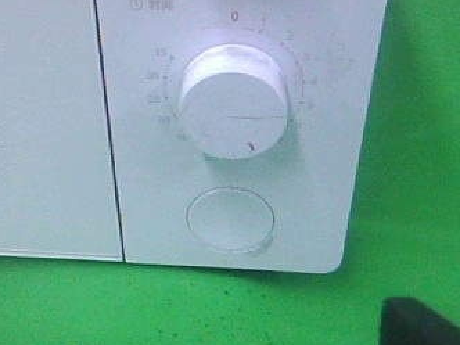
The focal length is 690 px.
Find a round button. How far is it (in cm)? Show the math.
Position in the image: (230, 219)
Edge pixels: (187, 220), (273, 220)
Span in pixels = 273 - 187 = 86 px
Physical span ≈ 3.5 cm
Distance = focal length × physical span / span in pixels = 690 × 3.5 / 86 = 28.1 cm
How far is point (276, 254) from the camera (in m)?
0.291
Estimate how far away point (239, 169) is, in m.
0.263
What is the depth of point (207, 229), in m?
0.286
